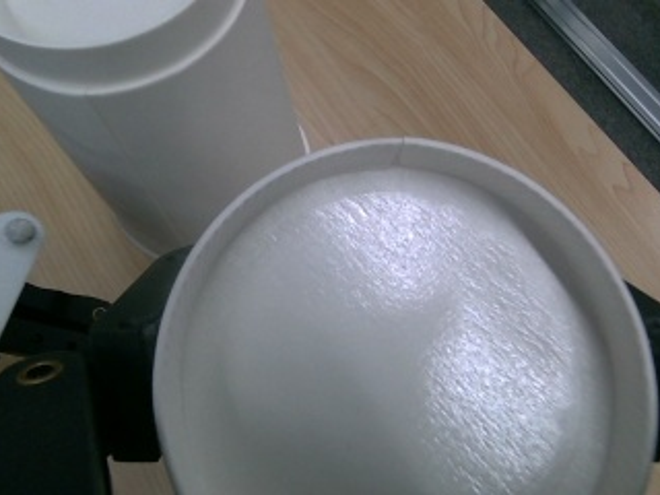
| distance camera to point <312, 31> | 0.382m |
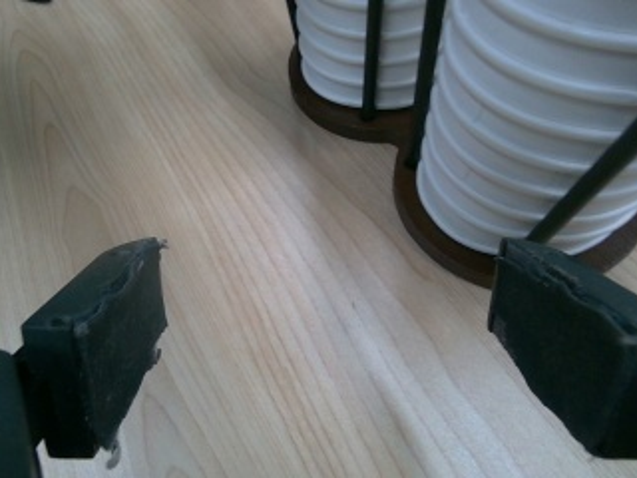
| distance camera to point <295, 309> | 0.190m |
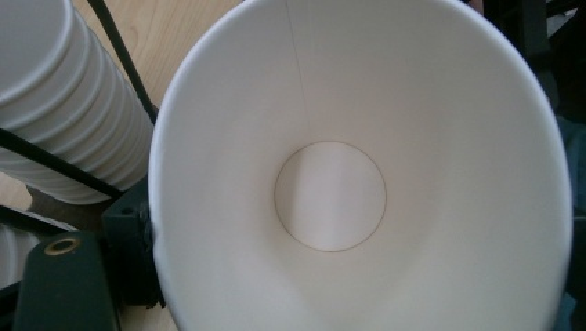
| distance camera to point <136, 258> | 0.067m |
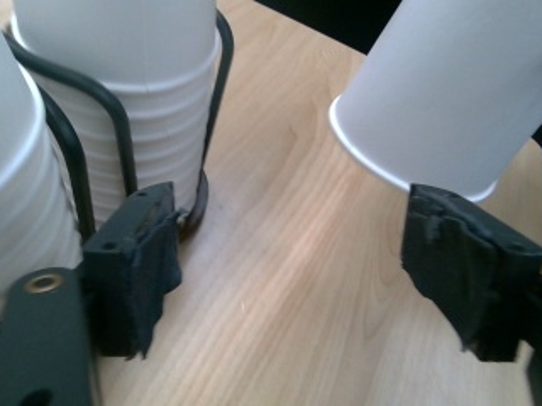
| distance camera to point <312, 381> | 0.215m |
